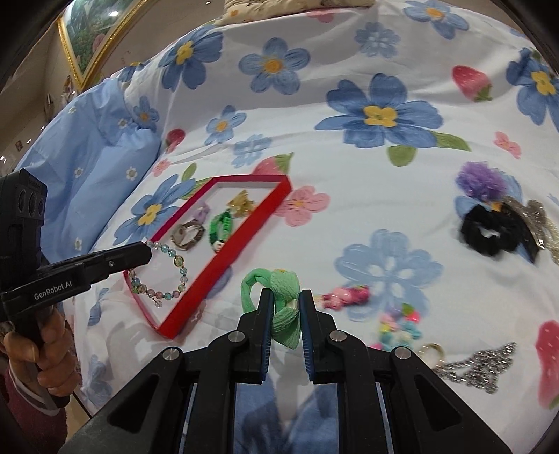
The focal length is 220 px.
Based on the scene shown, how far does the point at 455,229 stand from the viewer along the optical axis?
0.188m

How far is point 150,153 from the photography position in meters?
0.653

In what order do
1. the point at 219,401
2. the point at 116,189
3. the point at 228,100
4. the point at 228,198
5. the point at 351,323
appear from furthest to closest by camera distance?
the point at 116,189 > the point at 228,100 > the point at 228,198 > the point at 351,323 > the point at 219,401

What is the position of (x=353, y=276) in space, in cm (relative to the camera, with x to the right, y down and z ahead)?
(7.0, 3.6, 20.6)

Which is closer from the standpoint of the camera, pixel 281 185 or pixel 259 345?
pixel 259 345

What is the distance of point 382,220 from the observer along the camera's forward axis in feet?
0.773

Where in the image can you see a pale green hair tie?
(285, 307)

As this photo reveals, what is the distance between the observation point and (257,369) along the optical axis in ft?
0.214

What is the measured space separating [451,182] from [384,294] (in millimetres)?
209

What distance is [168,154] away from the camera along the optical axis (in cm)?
64.4

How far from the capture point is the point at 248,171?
443mm

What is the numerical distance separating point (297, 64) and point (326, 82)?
3.43 inches

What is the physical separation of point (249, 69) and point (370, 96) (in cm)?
31.4

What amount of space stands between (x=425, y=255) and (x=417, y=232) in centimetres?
3.2

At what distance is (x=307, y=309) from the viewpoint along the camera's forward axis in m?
0.101

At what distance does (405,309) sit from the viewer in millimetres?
164

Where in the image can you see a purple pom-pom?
(480, 180)

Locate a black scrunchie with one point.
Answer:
(493,232)

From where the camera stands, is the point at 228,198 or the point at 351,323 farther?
the point at 228,198

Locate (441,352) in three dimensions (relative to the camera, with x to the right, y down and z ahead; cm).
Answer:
(13.0, 9.3, 12.4)

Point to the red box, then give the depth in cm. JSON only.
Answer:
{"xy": [196, 290], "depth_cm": 23.3}
